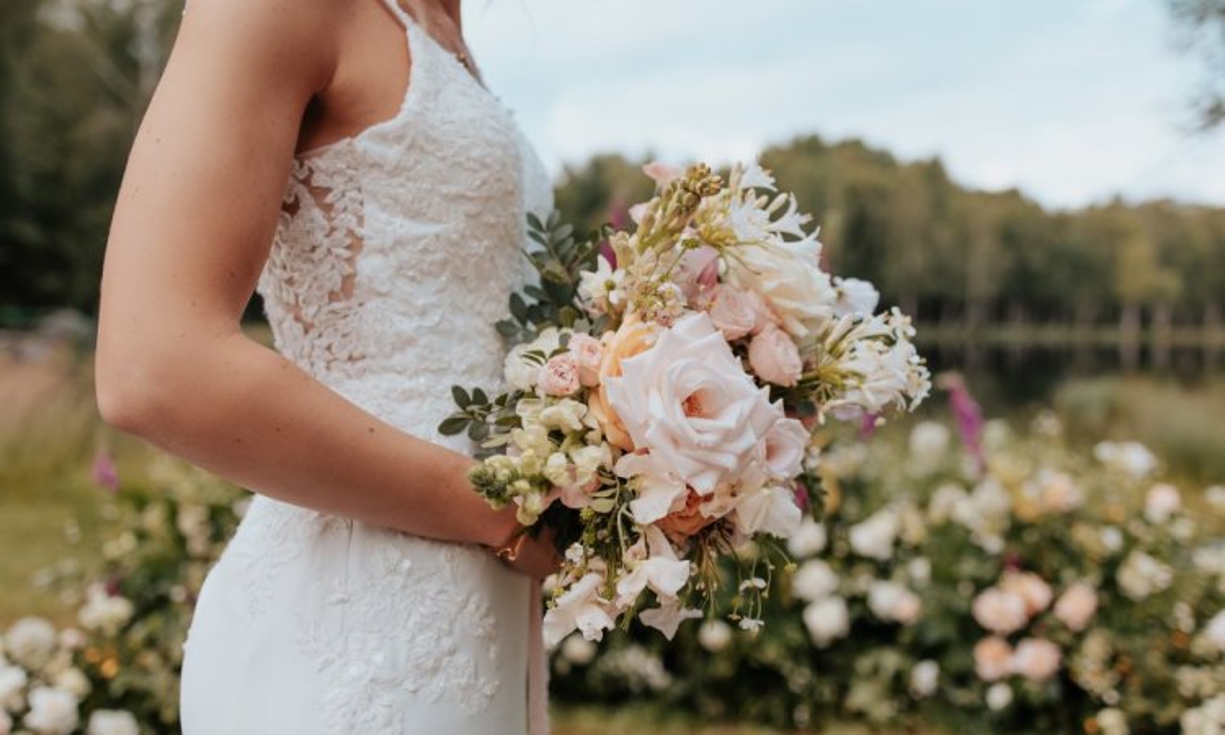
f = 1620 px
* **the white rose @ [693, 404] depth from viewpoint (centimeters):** 91.2
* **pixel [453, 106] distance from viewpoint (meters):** 0.991
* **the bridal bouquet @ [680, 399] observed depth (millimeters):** 896
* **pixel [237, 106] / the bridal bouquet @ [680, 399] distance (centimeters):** 28.6
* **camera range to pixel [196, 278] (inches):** 33.4
